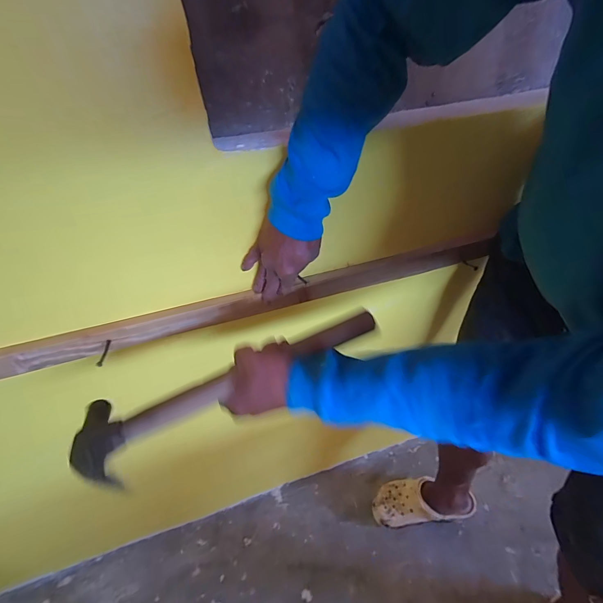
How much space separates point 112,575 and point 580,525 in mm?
989

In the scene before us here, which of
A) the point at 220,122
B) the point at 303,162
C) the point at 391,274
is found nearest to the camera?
the point at 303,162

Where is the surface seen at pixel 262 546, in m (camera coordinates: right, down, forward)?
(-0.100, 0.632, 0.830)

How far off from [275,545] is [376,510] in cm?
27.8

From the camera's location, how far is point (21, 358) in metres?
0.423

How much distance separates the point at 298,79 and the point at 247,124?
0.100 meters

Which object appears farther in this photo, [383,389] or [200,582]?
[200,582]

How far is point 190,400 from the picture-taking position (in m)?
0.350

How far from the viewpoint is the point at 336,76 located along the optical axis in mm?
302

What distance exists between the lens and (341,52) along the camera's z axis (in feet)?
0.954

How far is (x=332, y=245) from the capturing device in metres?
0.610

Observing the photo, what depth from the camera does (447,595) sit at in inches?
28.73

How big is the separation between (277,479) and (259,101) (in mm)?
934

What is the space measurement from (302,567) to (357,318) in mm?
754

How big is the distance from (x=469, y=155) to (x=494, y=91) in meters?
0.131

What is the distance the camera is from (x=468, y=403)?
0.850 ft

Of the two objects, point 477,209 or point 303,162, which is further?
point 477,209

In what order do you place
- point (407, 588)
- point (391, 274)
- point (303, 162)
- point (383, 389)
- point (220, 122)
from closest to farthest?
point (383, 389)
point (303, 162)
point (220, 122)
point (391, 274)
point (407, 588)

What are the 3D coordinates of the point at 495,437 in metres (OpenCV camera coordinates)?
(0.153, 0.107, 0.254)

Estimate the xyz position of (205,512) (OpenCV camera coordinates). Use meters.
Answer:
(-0.261, 0.573, 0.875)

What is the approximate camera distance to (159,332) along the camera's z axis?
46.9 centimetres

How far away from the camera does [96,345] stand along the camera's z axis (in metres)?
0.448

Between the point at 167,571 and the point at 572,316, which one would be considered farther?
the point at 167,571
